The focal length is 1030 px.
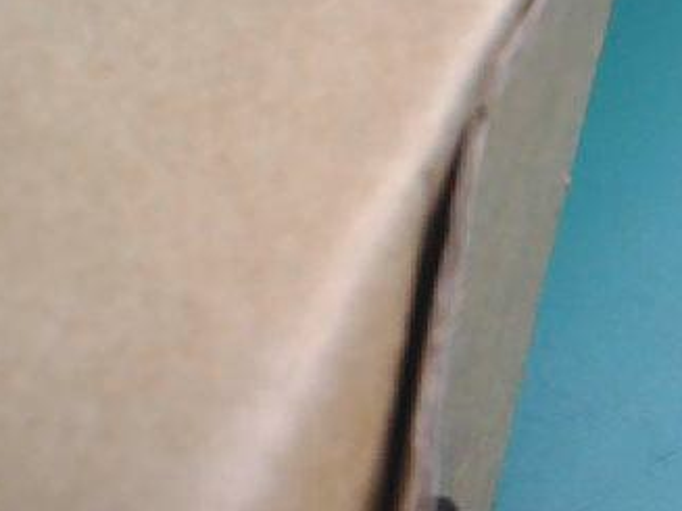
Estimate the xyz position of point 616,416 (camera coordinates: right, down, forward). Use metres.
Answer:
(0.070, 0.041, 0.259)

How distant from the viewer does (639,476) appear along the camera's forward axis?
0.252 metres

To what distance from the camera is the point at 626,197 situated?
0.286 m

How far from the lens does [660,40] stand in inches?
12.10

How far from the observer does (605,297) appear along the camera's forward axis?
0.898 ft

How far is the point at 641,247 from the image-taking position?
0.915 ft

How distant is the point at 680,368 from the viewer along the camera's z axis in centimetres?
26.3

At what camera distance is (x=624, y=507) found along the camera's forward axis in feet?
0.816

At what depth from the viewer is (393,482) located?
0.094m

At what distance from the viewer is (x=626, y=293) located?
0.273 meters
